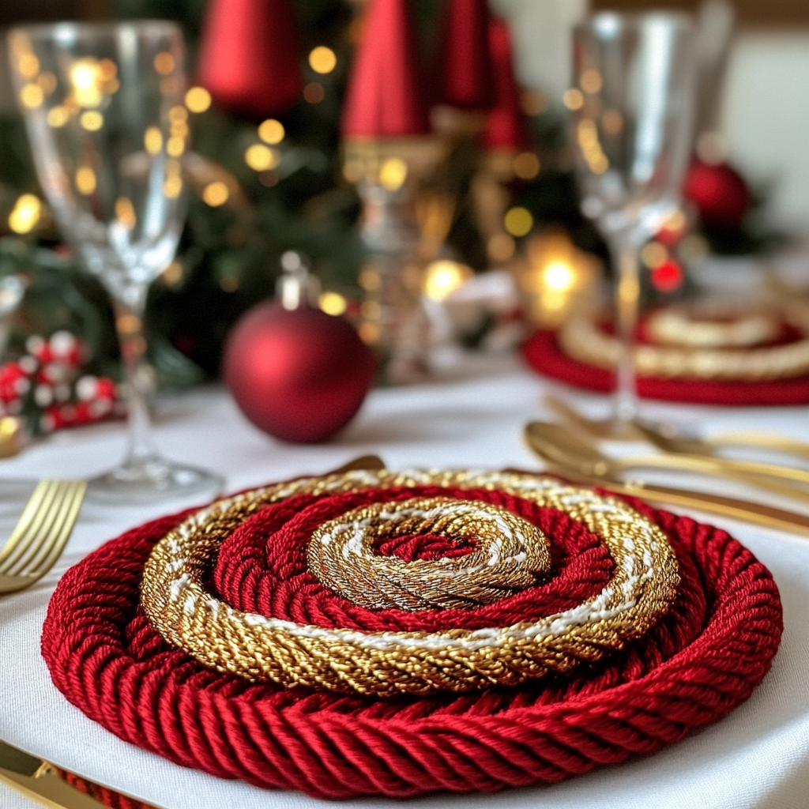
closer to camera: the wine glass at <114, 193> or the red and gold placemat at <478, 663>? Answer: The red and gold placemat sits closer.
In actual size, not how it looks in the picture, is the gold braided cord spiral at <408, 652> or the wine glass at <114, 193> bigger? Answer: The wine glass is the bigger object.
Please work out how wide the wine glass at <114, 193> is. Answer: Maybe 68 mm.
Along whichever side is longest, how long is the red and gold placemat at <478, 663>? Answer: I'd put the red and gold placemat at <478, 663> at 261 mm.
I'd like the real length of the red braided cord placemat at <410, 726>, please. Answer: Looks like 242 mm.
What distance separates the wine glass at <114, 193> from the gold braided cord spiral at <408, 652>? Answer: ~355 mm
